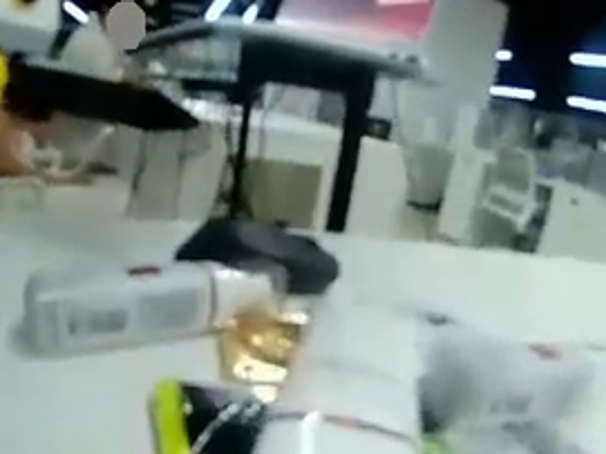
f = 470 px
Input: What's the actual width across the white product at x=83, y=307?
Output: ~3.1cm
